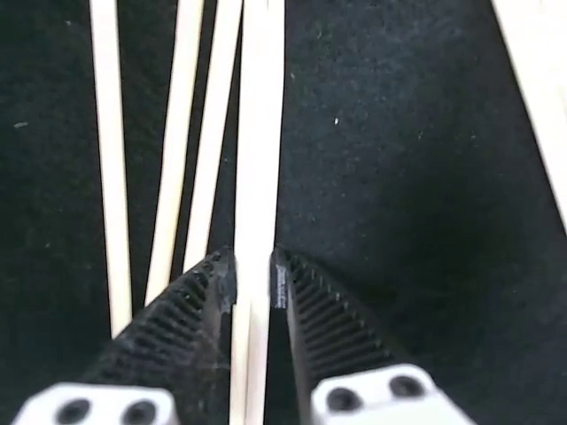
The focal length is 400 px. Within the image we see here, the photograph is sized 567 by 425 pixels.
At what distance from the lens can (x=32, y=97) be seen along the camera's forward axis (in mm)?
105

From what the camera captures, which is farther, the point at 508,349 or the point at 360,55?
the point at 508,349

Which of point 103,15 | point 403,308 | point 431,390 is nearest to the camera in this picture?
point 431,390

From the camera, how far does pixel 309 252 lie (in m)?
0.120

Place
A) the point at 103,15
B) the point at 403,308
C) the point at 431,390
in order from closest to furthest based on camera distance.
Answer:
the point at 431,390 → the point at 103,15 → the point at 403,308

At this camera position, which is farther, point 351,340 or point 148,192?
point 148,192

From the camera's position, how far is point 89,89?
0.105m

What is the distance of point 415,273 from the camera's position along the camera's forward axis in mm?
123

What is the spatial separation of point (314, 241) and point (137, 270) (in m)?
0.053

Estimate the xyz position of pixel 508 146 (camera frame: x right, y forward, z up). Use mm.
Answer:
(65, 114, 17)

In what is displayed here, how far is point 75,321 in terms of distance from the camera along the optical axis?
123 mm

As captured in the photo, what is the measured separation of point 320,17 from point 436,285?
0.279ft

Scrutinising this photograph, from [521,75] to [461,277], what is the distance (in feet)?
0.197

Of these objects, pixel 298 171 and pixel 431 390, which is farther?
pixel 298 171

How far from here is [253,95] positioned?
0.107m

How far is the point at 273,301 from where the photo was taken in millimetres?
118

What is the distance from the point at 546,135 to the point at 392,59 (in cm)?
4.9

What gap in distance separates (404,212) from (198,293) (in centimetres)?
6.3

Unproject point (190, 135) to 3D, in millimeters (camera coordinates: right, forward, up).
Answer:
(-24, 109, 19)

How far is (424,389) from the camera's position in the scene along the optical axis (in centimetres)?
7.5

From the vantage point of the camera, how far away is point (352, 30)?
0.104m

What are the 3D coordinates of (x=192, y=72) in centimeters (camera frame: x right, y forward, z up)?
(-2.2, 10.5, 3.5)
